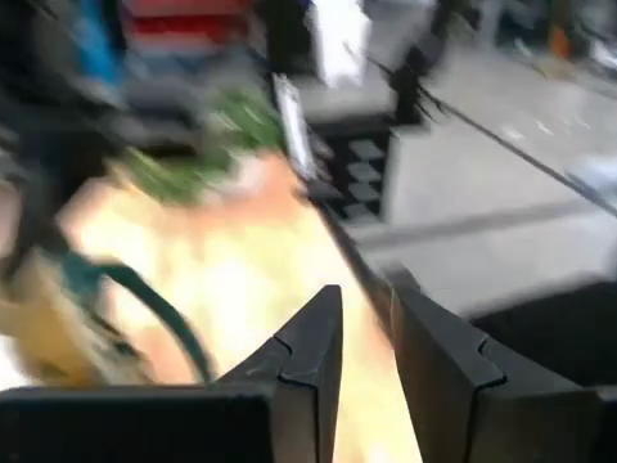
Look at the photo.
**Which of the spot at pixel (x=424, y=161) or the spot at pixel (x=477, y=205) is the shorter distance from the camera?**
It looks like the spot at pixel (x=477, y=205) is nearer.

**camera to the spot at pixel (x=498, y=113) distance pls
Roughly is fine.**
Roughly 10 ft.

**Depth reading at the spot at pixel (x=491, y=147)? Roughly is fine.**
9 ft or so.

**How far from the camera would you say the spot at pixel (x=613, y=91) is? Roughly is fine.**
Its depth is about 11 ft.

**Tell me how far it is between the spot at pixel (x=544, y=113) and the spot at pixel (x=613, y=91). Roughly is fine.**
Looks like 3 ft.

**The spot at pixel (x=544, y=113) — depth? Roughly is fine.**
About 10 ft from the camera.

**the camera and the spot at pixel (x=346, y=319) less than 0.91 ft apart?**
no

